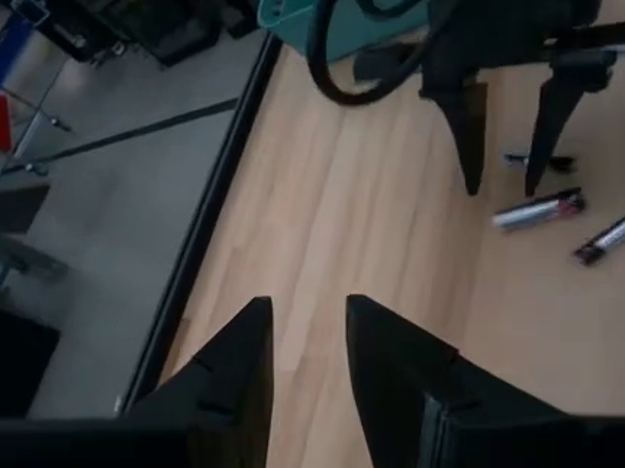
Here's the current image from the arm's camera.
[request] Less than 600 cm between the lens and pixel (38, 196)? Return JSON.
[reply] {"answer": true}
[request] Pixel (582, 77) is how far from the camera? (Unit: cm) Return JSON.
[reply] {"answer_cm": 25.9}
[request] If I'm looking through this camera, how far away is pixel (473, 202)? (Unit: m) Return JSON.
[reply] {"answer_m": 0.338}
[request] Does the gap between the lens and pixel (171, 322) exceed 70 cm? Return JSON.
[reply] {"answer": false}
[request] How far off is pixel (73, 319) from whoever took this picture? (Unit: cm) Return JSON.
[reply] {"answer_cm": 219.4}
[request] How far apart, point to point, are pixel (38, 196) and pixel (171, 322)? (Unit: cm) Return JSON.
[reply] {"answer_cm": 338.6}
